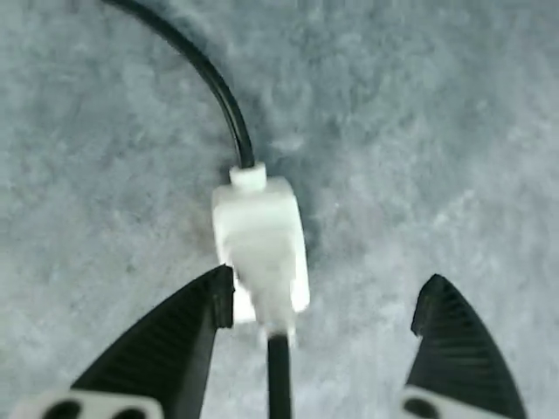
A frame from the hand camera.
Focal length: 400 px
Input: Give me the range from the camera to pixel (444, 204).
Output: 6.6 in, roughly.
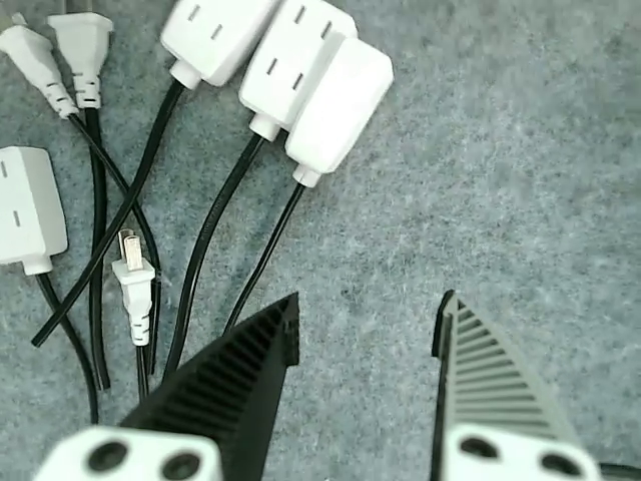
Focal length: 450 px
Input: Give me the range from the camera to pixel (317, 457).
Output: 8.0 in, roughly.
